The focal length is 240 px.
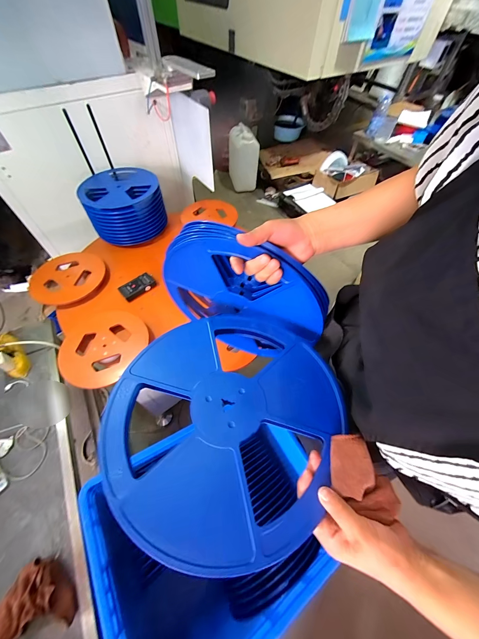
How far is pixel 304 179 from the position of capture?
2194 millimetres

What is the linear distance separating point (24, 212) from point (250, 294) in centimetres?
126.7

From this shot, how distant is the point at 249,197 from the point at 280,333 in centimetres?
220.5

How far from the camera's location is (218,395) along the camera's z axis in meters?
0.342

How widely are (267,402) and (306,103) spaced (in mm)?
2670

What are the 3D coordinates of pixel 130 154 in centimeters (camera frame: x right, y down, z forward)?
(-50.4, -76.4, 112.3)

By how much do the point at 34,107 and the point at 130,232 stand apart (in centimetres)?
52.5

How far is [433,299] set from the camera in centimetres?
18.4

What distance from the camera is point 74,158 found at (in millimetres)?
1052

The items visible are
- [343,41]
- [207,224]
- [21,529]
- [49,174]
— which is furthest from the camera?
[343,41]

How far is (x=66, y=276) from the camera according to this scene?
0.965m

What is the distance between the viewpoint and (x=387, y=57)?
5.763 ft

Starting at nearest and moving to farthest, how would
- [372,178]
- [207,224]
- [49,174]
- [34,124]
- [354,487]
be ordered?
[354,487]
[207,224]
[34,124]
[49,174]
[372,178]

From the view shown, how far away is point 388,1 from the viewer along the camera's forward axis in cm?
144.7

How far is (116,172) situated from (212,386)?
1.209 m

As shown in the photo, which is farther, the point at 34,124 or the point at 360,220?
the point at 34,124

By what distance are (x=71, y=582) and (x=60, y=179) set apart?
1.398 meters

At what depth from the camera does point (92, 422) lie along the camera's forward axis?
3.660 ft

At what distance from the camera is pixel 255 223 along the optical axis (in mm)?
2095

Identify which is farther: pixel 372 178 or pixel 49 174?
pixel 372 178

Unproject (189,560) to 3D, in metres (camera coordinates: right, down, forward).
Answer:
(-0.049, 0.237, 0.238)

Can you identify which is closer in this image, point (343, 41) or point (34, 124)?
point (34, 124)

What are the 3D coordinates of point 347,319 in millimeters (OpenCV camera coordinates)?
(180, 0, 403)
